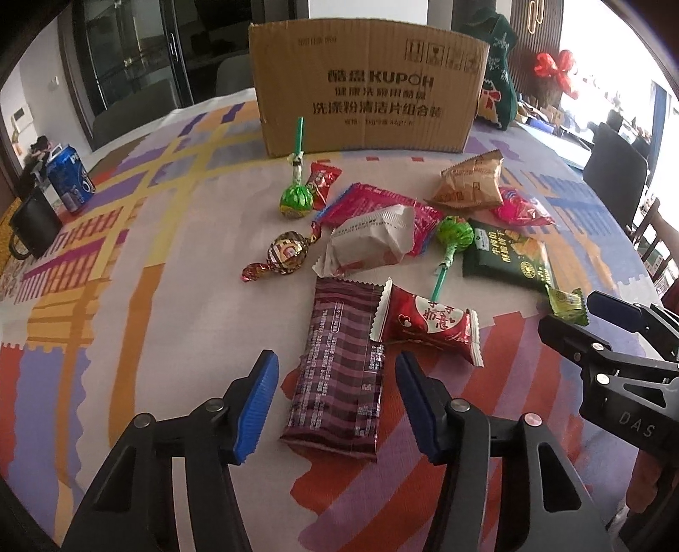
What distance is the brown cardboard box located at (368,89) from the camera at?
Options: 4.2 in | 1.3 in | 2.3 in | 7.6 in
7.6 in
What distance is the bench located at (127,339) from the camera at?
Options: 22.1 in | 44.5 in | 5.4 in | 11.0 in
5.4 in
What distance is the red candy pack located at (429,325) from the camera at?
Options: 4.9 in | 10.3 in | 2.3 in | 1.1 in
4.9 in
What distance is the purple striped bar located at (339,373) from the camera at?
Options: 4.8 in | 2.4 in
4.8 in
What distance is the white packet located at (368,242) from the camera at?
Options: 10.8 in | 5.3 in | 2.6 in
5.3 in
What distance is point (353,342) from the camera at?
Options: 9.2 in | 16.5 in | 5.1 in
5.1 in
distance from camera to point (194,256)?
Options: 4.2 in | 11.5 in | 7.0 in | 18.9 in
7.0 in
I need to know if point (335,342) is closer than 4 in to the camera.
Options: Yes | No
No
